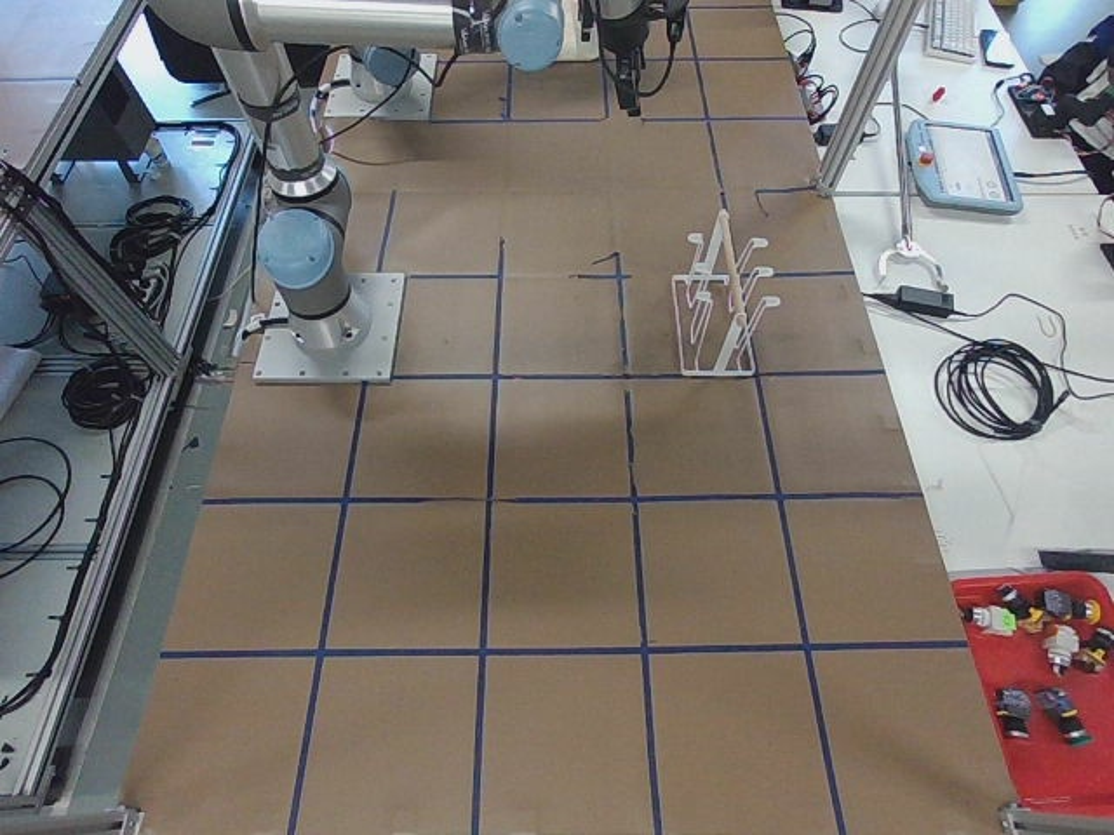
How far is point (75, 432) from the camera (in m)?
1.871
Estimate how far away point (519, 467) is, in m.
1.092
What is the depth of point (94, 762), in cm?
159.3
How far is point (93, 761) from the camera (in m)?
1.597
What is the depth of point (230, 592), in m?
0.991
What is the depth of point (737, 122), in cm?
152.6
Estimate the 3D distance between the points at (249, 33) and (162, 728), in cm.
90.7
